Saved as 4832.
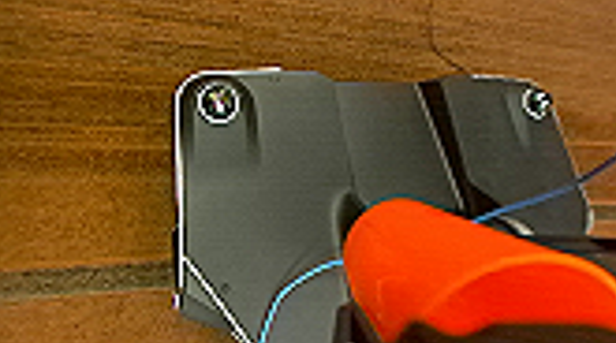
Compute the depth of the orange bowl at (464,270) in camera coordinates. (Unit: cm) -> Approximately 10.9 centimeters
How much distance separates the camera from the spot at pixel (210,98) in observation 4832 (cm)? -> Approximately 44.3 centimeters
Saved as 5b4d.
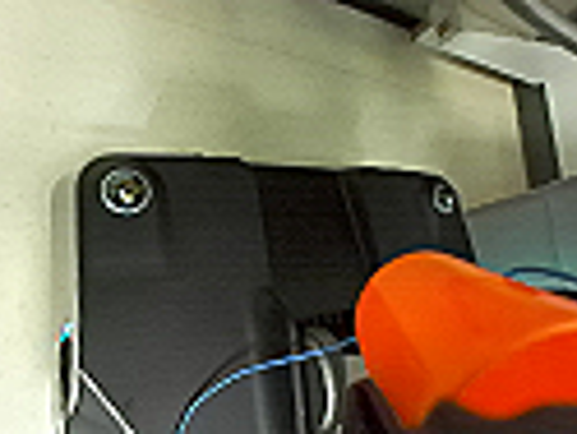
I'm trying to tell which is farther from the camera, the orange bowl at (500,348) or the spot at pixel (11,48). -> The spot at pixel (11,48)
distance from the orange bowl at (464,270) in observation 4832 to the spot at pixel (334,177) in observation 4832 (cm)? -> Approximately 35.6 centimeters
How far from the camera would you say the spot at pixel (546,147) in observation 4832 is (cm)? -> Approximately 59.3 centimeters
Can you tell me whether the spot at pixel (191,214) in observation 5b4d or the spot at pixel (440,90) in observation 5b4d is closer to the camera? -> The spot at pixel (191,214) in observation 5b4d
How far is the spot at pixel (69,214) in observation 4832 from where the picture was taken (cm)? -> Approximately 62.4 centimeters
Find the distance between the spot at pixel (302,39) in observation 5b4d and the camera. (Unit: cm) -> Approximately 105.3 centimeters
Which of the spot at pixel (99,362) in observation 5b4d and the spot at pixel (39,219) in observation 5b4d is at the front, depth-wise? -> The spot at pixel (99,362) in observation 5b4d
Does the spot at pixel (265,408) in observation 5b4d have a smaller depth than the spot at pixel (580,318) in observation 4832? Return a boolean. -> False
